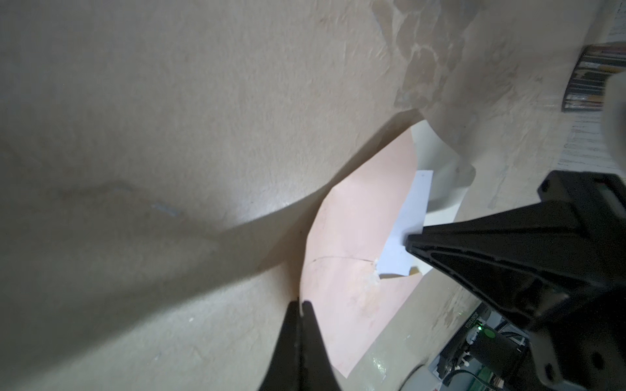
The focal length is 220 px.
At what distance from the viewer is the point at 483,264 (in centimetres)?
14.6

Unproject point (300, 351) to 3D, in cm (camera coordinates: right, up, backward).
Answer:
(0.0, -4.7, -6.8)

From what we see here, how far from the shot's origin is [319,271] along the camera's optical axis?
12.2 centimetres

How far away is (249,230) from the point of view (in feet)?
0.31

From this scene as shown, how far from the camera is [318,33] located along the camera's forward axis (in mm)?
85

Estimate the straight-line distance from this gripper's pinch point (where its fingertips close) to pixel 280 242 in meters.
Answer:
0.03

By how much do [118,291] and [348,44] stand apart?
123mm

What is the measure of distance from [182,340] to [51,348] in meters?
0.04

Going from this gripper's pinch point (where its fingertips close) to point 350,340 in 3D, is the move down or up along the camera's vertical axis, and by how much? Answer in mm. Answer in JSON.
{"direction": "down", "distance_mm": 58}

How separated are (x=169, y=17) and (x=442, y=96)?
0.506 ft

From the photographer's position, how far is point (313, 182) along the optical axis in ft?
0.35

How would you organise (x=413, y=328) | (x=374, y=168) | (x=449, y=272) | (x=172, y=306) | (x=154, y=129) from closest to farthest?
(x=154, y=129) → (x=172, y=306) → (x=374, y=168) → (x=449, y=272) → (x=413, y=328)

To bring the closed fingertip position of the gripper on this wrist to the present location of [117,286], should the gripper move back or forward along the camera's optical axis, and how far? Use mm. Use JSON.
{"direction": "back", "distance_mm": 21}

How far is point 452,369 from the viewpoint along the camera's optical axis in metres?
0.38

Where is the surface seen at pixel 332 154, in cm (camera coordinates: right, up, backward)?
(1.6, 1.6, -10.7)

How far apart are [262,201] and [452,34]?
144 mm

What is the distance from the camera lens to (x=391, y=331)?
218 mm

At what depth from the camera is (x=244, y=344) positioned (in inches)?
4.45

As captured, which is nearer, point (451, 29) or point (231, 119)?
point (231, 119)

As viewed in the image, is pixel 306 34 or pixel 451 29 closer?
pixel 306 34

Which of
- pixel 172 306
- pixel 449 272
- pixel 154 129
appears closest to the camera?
pixel 154 129

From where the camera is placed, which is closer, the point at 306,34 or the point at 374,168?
the point at 306,34

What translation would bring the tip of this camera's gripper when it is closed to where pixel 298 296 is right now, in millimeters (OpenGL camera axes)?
(-1, -7, -31)

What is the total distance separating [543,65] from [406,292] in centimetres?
26.2

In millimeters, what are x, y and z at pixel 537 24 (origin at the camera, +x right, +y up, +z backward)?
(205, 133, -190)

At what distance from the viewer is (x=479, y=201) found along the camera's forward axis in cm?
24.6

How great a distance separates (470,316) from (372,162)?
473mm
